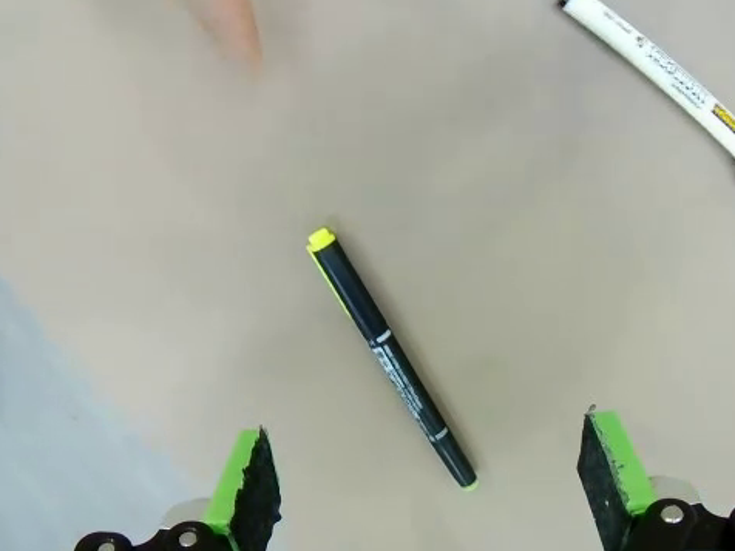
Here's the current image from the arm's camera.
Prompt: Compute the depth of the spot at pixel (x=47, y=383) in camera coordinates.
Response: Around 1.533 metres.

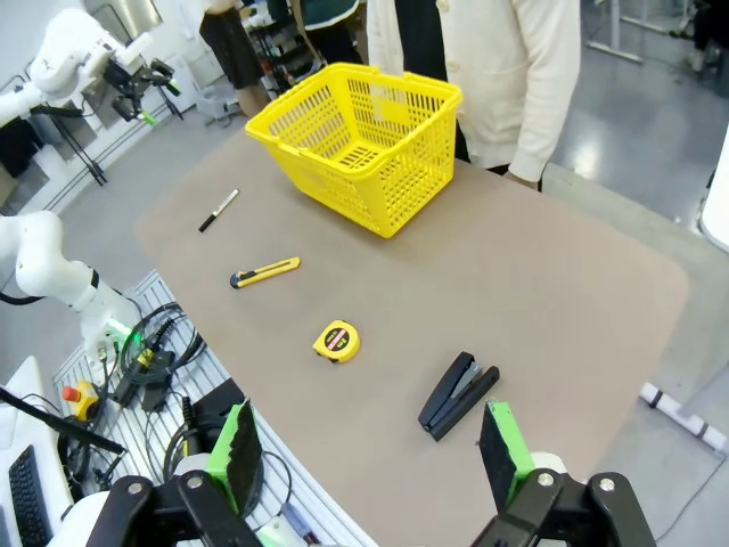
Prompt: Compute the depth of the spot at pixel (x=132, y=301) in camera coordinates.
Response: Around 1.044 metres.

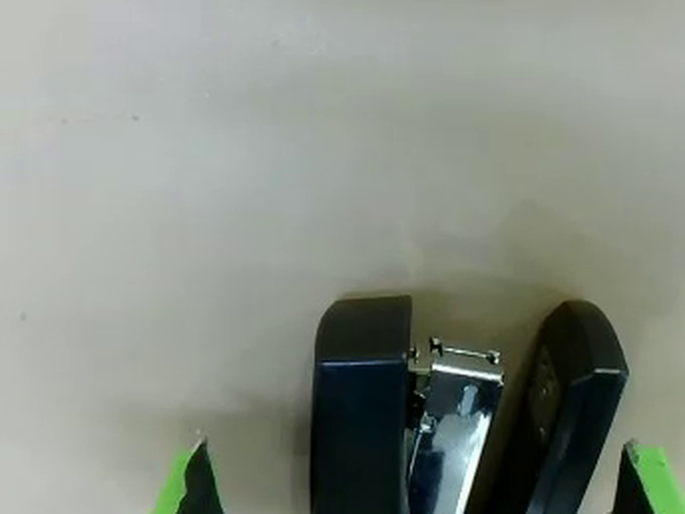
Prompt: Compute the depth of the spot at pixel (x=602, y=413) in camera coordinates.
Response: Around 0.123 metres.

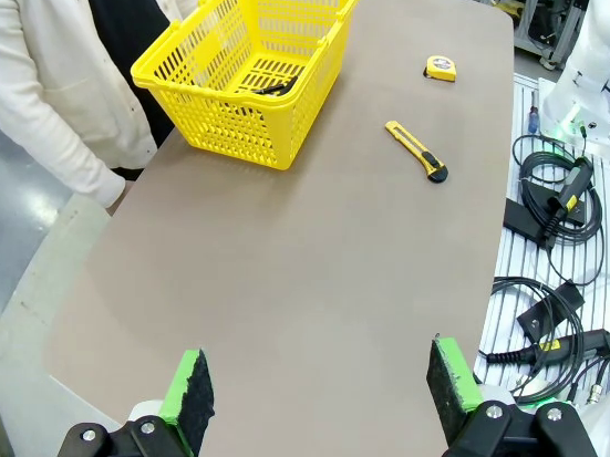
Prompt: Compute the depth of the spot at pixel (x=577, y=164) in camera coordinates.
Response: Around 0.751 metres.

